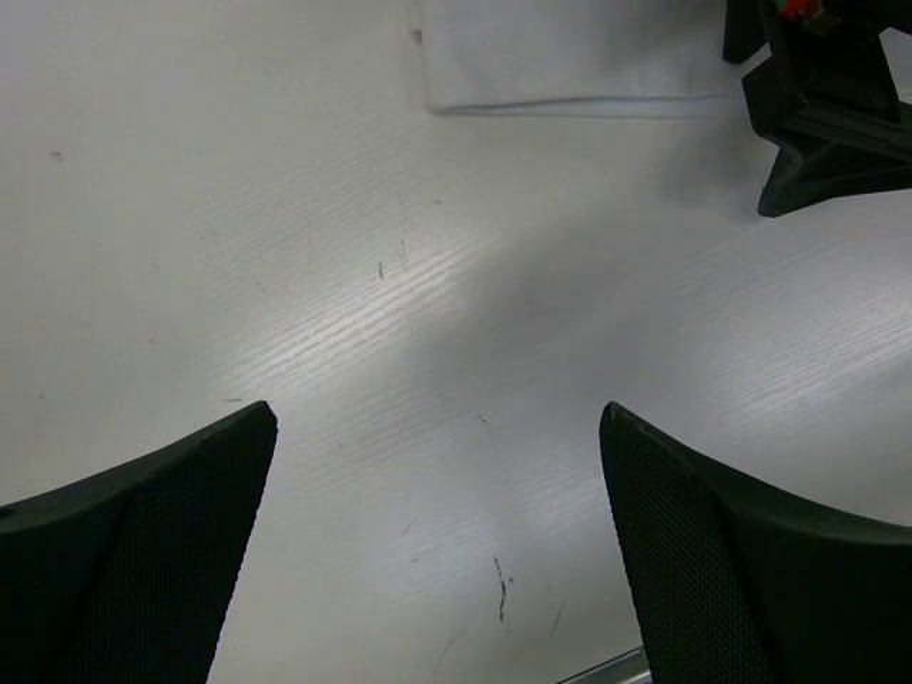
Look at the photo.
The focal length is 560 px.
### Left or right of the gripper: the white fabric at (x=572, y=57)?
Right, judging by the image.

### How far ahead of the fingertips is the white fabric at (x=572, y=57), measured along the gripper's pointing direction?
About 22.5 cm.

